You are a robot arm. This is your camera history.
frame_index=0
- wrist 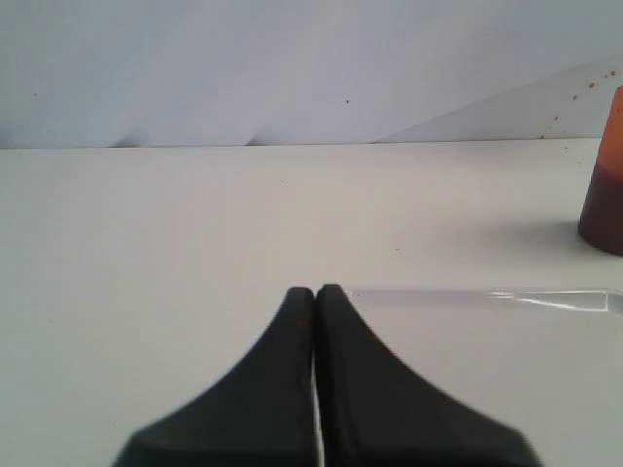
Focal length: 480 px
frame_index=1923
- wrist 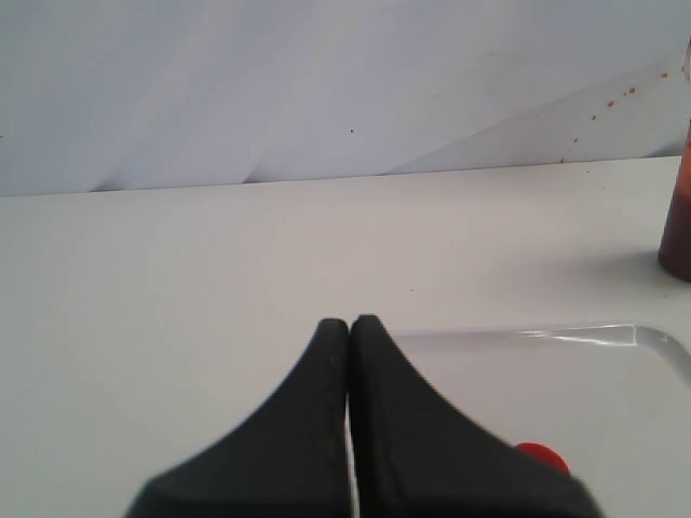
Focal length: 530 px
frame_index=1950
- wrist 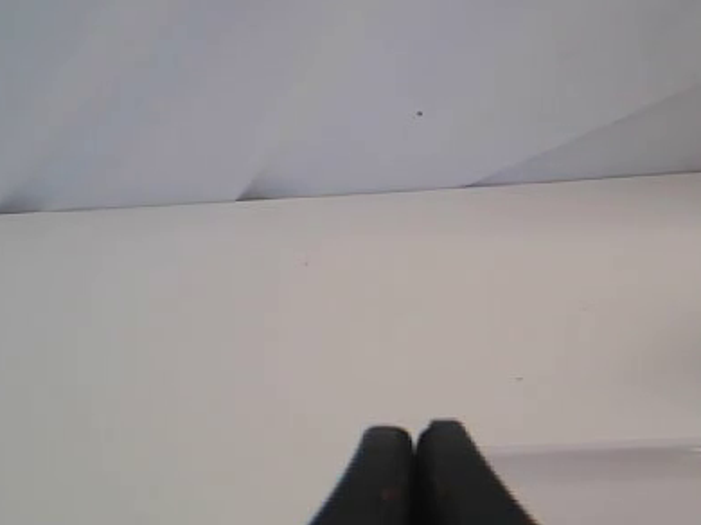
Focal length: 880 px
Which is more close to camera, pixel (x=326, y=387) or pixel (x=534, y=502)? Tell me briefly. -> Pixel (x=534, y=502), by the look of it.
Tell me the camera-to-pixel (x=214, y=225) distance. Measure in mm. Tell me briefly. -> 699 millimeters.
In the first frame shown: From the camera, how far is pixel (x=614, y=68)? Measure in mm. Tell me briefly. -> Roughly 632 millimeters from the viewpoint.
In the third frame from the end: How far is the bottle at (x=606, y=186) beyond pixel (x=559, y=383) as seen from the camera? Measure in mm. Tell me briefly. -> Close to 101 millimeters.
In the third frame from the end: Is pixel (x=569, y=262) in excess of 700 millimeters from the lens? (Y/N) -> N
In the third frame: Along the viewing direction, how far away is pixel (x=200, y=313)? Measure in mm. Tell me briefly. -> 579 millimeters from the camera.
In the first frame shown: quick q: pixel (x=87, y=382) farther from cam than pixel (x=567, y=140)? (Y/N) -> N
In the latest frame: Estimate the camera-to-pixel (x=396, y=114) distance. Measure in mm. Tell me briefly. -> Looks like 687 millimeters.
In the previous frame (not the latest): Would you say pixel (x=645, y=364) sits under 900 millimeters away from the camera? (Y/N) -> Y
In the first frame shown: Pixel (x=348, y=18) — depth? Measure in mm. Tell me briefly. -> Around 613 millimeters.
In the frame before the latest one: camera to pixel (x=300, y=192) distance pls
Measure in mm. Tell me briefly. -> Maybe 689 millimeters.
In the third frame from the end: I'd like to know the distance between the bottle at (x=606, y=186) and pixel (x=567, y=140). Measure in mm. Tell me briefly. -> Estimated: 279 millimeters.
